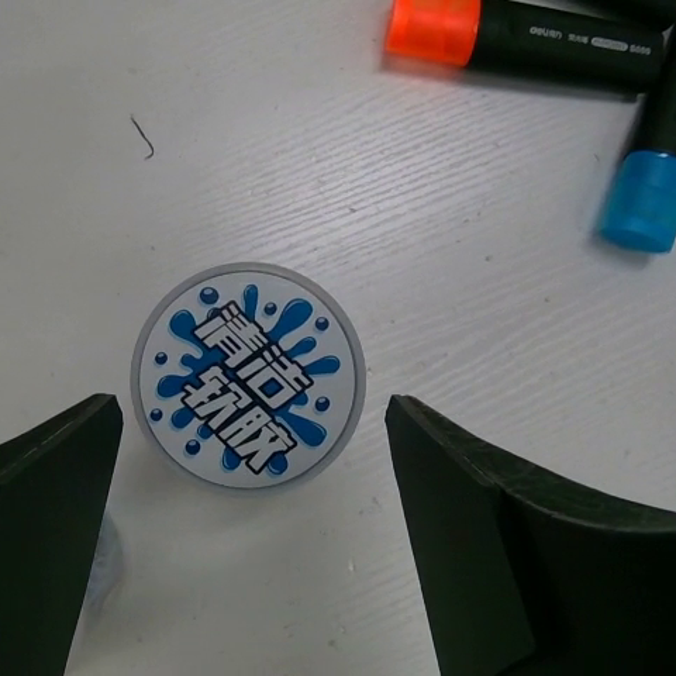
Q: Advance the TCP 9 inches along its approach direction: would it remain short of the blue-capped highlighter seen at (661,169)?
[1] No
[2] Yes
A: [1]
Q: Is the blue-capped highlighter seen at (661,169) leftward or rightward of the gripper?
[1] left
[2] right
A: [2]
